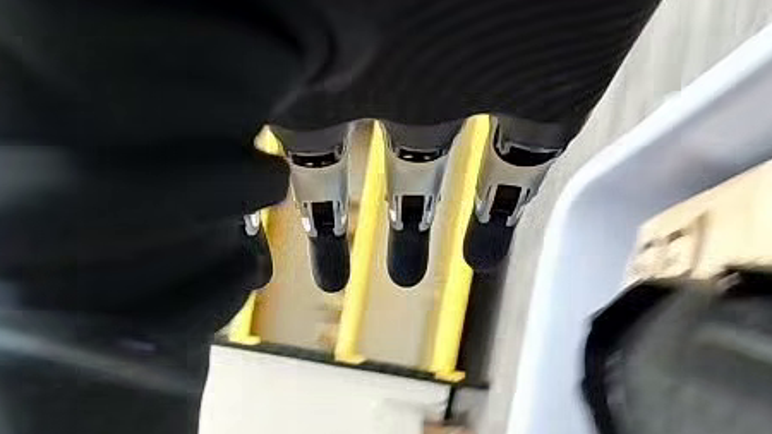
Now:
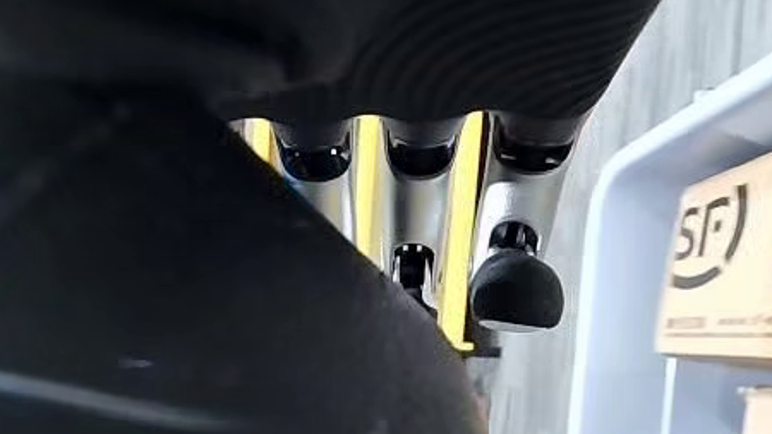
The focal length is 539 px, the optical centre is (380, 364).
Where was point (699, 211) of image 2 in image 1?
[657, 244]
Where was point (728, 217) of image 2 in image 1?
[685, 249]
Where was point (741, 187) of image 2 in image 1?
[702, 217]
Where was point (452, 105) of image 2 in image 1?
on the gripper
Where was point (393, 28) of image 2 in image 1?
on the gripper
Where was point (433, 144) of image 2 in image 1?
on the gripper
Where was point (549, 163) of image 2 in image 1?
on the gripper
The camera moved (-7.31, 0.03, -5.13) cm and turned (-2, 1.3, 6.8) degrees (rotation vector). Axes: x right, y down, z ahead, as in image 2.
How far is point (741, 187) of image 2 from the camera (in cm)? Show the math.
In image 1: (702, 217)
Lens distortion: small
Without the rotation = (702, 217) rotated by (2, -1.3, -6.8) degrees = (669, 162)
Disparity in x = 669 - 741 = -72 px
Pixels from centre = 669 - 380 = 289 px
Depth = (focal length * move right - pixels from centre * move ahead) / disparity = (539 * (-7.31) - 289 * (-5.13)) / (-72) = (-3940.09 - (-1482.57)) / (-72) = -2457.52 / (-72) = 34.1 cm
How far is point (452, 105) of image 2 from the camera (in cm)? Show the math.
In image 1: it moves with the camera, so can't triangulate
Depth by eye ~ 8.1 cm
